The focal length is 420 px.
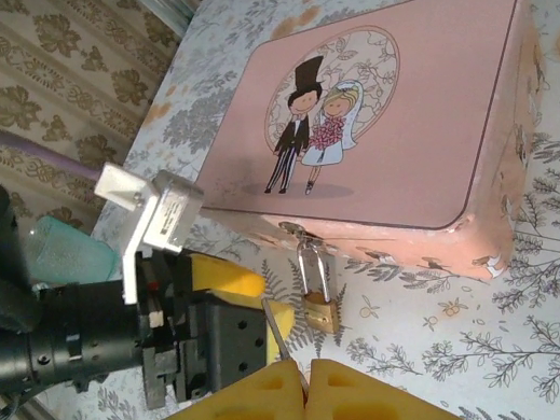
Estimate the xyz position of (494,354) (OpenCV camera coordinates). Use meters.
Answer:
(0.130, 0.088, 0.245)

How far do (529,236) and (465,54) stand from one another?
0.121 m

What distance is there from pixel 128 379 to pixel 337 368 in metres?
0.435

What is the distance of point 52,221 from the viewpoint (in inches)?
20.50

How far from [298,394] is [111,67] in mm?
813

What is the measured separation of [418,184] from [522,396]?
0.441ft

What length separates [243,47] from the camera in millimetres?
616

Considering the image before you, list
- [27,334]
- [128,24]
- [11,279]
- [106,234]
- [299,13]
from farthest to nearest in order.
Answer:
[128,24] > [106,234] > [299,13] > [27,334] > [11,279]

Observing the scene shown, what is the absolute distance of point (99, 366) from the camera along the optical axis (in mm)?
243

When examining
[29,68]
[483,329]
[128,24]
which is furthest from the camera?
[128,24]

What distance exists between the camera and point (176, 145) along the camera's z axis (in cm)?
61.3

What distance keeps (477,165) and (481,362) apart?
0.124 meters

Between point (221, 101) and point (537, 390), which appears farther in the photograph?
point (221, 101)

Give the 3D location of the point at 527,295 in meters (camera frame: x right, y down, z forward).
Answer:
(0.151, 0.052, 0.248)

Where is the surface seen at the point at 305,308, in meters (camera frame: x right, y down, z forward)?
(0.020, 0.077, 0.325)

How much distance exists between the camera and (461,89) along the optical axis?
0.235 m

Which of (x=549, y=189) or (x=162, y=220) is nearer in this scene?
(x=162, y=220)

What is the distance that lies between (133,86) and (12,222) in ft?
2.155

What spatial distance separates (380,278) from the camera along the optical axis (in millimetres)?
316

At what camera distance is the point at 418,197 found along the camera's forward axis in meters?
0.223

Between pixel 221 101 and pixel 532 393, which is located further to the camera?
pixel 221 101

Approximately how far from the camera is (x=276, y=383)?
8.0 cm

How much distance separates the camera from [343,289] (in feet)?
1.091
